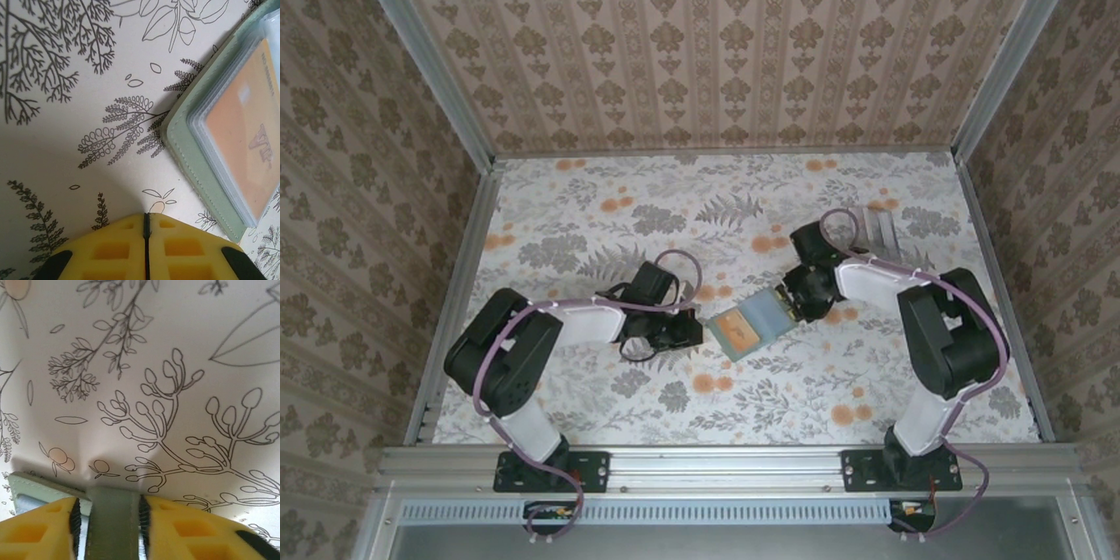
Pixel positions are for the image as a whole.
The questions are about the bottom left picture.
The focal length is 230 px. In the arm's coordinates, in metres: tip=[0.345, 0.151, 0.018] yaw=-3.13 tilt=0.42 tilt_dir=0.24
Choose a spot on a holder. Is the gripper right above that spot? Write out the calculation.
Holder: pixel (115, 525)
Spot straight below the gripper: (111, 506)
Error right in the picture ≈ 0.004 m
Error up in the picture ≈ -0.002 m
Picture right, in the arm's axes = (cos(yaw), sin(yaw)) = (cos(-3.13), sin(-3.13)) = (-1.000, -0.012)
Picture up, in the arm's axes = (-sin(yaw), cos(yaw)) = (0.012, -1.000)
Move = error right × picture right + error up × picture up = 0.004 × (-1.000, -0.012) + (-0.002) × (0.012, -1.000) = (-0.004, 0.002) m
Target = tip + move = (0.345, 0.151) + (-0.004, 0.002) = (0.341, 0.153) m
Length of the move = √((-0.004)² + 0.002²) = 0.004 m
Lined up (within 0.02 m)? 0.004 < 0.02, so yes
